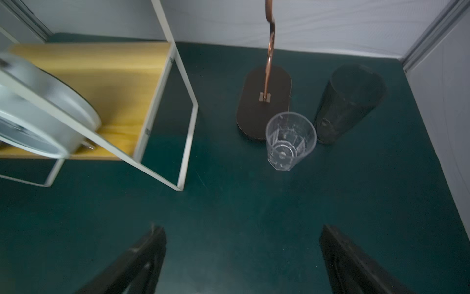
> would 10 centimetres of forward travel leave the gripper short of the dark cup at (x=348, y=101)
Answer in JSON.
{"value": true}
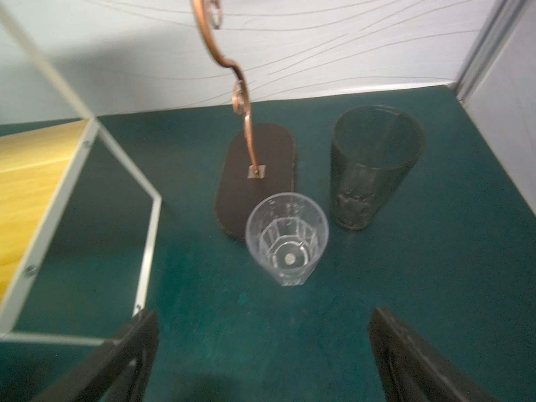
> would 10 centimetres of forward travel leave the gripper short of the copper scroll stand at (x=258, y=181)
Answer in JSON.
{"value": true}
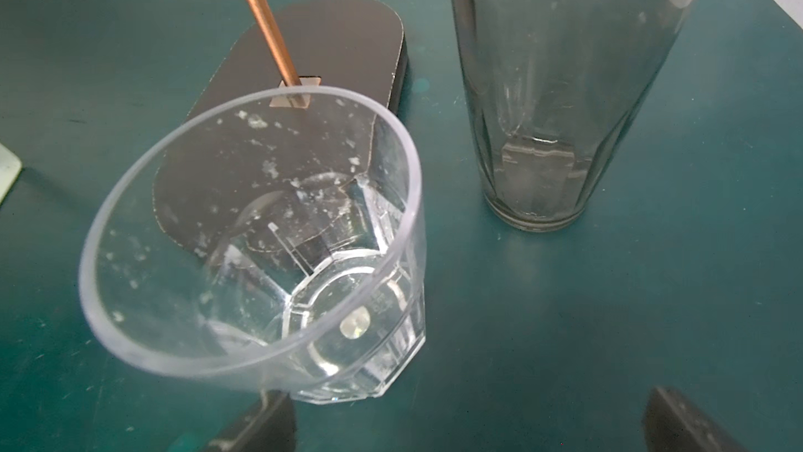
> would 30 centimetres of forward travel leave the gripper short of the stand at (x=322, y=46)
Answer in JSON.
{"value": false}
